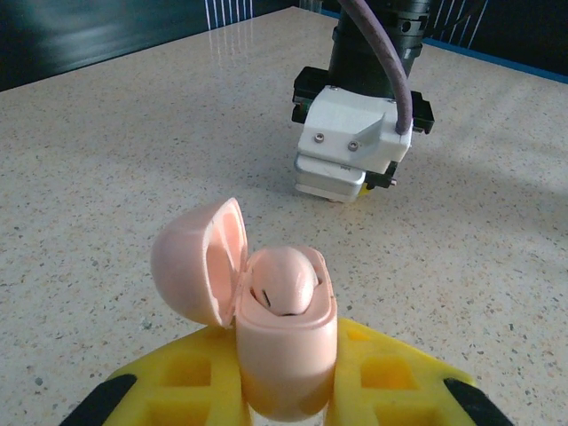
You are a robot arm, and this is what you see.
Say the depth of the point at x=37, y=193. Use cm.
approx. 31.4cm

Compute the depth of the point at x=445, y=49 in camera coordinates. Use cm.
approx. 63.7cm

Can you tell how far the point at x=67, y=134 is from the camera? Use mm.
approx. 382mm

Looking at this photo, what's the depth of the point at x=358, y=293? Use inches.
approx. 9.9in

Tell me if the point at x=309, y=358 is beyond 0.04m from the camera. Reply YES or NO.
YES

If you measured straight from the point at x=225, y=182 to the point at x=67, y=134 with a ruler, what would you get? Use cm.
approx. 20.1cm

